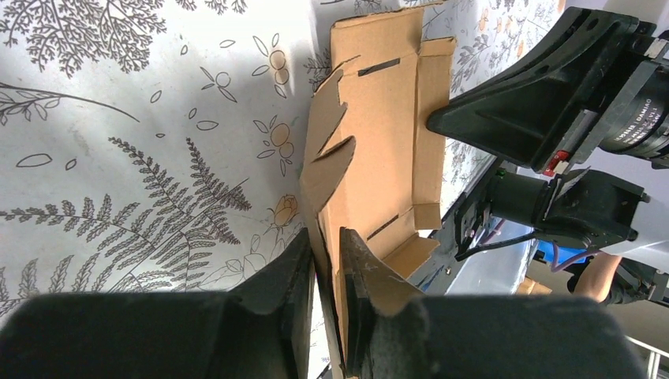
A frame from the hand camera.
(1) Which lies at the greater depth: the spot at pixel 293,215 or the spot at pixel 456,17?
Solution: The spot at pixel 456,17 sits farther back.
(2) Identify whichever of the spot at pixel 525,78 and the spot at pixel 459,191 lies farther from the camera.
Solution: The spot at pixel 459,191 lies farther out.
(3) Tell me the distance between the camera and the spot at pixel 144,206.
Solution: Approximately 13.6 cm.
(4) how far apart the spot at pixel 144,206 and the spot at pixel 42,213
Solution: About 3.2 cm apart.
